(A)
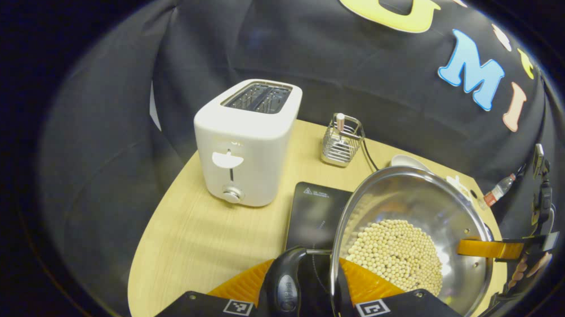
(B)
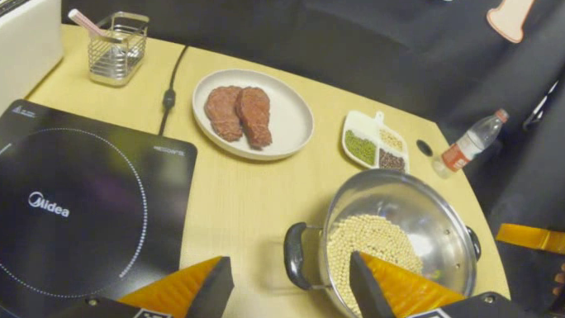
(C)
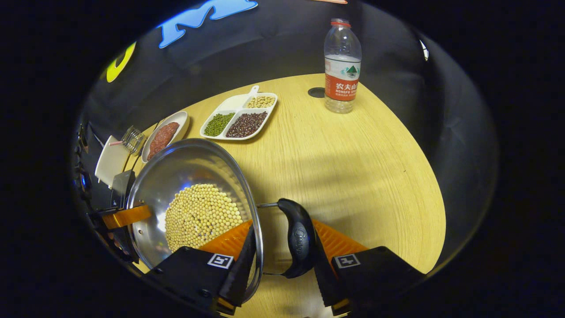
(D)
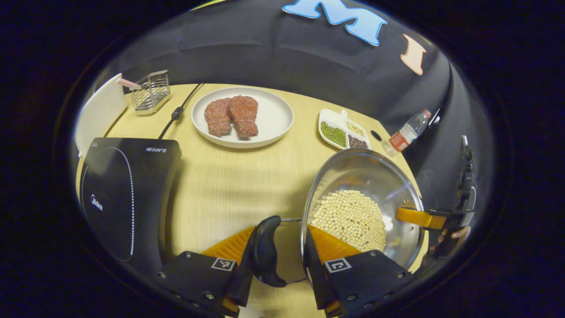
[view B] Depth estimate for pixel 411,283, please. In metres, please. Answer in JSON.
{"answer_m": 0.107}
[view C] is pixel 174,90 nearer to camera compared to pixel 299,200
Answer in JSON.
{"answer": false}
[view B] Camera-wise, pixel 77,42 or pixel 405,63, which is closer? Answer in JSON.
{"answer": "pixel 77,42"}
